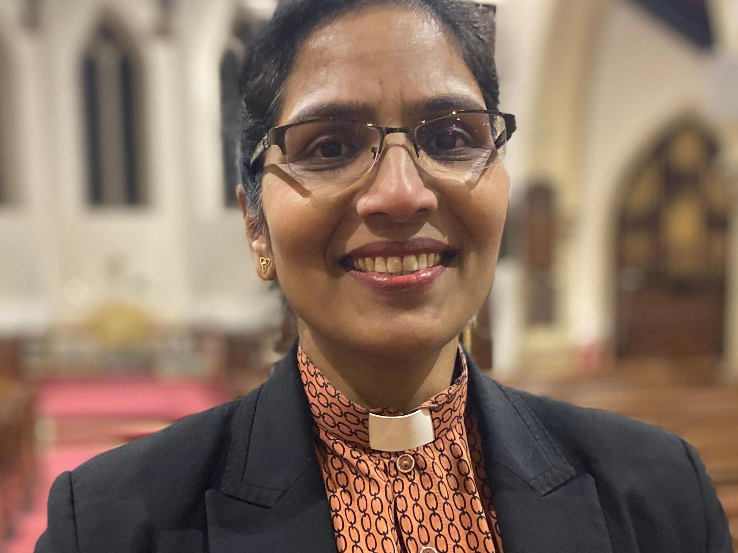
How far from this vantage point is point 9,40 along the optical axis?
13235 mm

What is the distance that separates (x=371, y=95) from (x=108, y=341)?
37.8ft

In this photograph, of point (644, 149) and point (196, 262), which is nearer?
point (644, 149)

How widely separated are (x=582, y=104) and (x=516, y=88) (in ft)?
5.32

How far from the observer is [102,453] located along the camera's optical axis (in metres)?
0.95

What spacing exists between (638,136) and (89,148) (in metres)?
10.1

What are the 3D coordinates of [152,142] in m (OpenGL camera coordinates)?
(-4.20, 2.60, -14.05)

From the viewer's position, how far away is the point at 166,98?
13.9m

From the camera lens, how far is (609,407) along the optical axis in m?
3.98

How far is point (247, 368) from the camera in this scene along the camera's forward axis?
3.16m

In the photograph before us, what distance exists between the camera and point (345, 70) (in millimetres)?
843

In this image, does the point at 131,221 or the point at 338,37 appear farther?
the point at 131,221

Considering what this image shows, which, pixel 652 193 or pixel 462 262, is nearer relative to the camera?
pixel 462 262

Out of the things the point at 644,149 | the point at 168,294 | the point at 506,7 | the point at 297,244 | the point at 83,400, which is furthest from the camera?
the point at 168,294

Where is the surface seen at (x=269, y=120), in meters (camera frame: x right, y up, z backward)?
(-0.12, 0.20, -0.91)

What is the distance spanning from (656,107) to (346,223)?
11749 mm

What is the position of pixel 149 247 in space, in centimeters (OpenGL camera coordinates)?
(-431, 57, -1411)

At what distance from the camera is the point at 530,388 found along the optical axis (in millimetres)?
4399

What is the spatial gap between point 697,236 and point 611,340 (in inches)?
86.5

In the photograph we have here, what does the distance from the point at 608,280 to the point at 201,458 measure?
11.8m

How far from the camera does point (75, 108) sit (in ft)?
45.0

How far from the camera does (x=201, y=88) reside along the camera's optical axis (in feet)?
8.37

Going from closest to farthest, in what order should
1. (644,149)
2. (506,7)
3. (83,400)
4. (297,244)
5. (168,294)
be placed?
(297,244) < (506,7) < (83,400) < (644,149) < (168,294)
